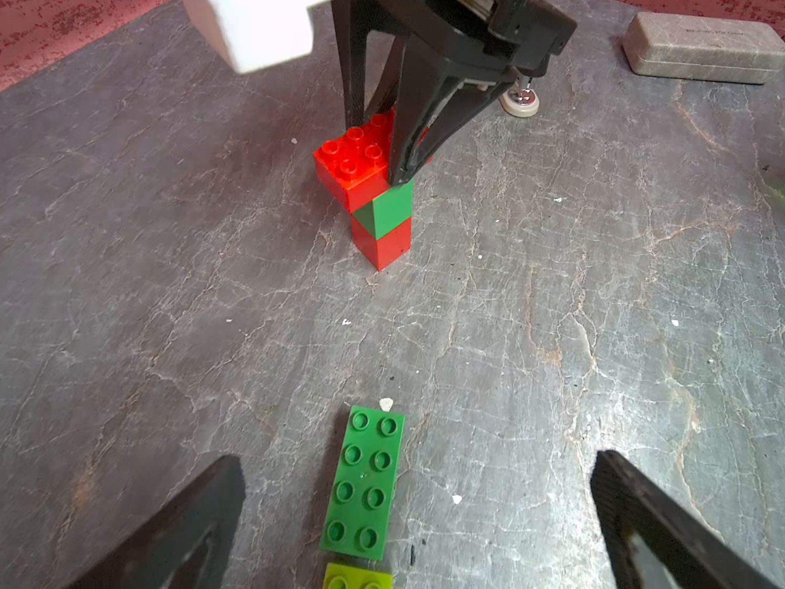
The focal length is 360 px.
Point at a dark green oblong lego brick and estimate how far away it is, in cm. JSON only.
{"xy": [362, 481], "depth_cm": 18.7}
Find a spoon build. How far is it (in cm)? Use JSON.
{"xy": [384, 227], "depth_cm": 23.5}
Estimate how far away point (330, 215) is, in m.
0.295
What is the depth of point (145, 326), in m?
0.241
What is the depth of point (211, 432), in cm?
21.2
